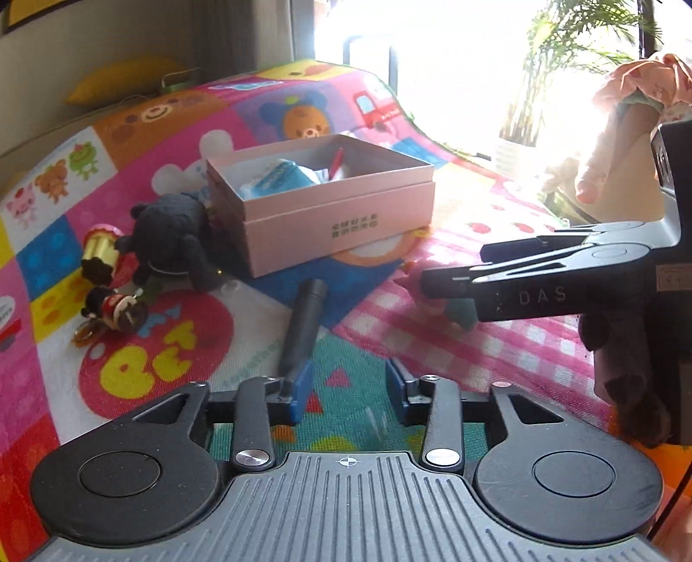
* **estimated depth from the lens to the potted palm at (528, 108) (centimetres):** 129.7
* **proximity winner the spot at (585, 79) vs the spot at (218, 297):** spot at (218, 297)
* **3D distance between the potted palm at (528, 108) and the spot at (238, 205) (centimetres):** 169.5
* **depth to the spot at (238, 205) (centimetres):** 23.9
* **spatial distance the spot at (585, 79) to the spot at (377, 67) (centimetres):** 196.5
